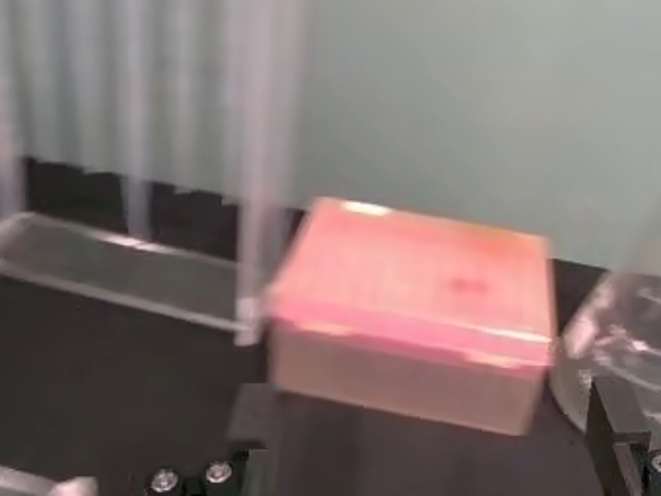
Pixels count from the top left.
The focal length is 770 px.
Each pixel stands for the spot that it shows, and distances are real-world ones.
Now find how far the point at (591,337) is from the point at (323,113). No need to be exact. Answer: 47 cm
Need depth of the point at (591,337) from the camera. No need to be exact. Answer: 34 cm
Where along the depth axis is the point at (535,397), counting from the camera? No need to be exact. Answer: 33 cm
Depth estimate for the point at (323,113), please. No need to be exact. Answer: 76 cm
